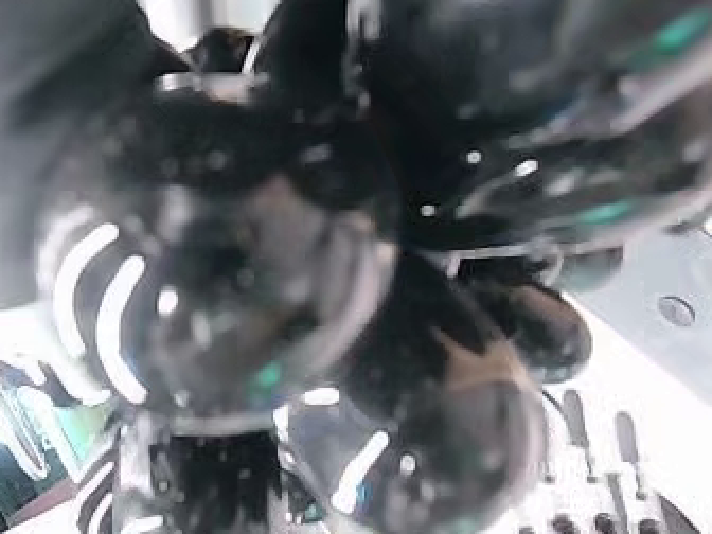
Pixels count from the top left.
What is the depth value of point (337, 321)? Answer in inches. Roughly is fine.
Approximately 3 in.
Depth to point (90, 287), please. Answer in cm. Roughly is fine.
Approximately 7 cm.
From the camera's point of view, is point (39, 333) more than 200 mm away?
No.
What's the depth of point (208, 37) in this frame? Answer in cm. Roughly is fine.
Approximately 13 cm.
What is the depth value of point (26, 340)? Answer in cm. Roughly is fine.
Approximately 8 cm.
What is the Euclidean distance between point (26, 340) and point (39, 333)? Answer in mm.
Approximately 4 mm.
